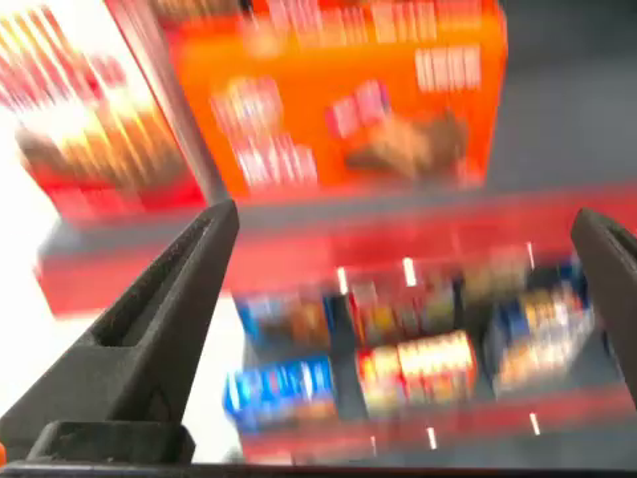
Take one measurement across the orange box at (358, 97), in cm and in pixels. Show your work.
True span ≈ 15.6 cm
Endpoints: (194, 112), (500, 86)
Apparent span = √((500 - 194)² + (112 - 86)²) = 307 px
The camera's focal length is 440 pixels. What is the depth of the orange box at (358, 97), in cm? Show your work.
Distance = focal length · true span / apparent span = 440 · 15.6 / 307 = 22.4 cm
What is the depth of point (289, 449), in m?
0.509
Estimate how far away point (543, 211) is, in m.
0.237
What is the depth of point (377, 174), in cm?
25.2
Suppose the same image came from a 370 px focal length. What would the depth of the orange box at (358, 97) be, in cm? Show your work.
Distance = focal length · true span / apparent span = 370 · 15.6 / 307 = 18.8 cm
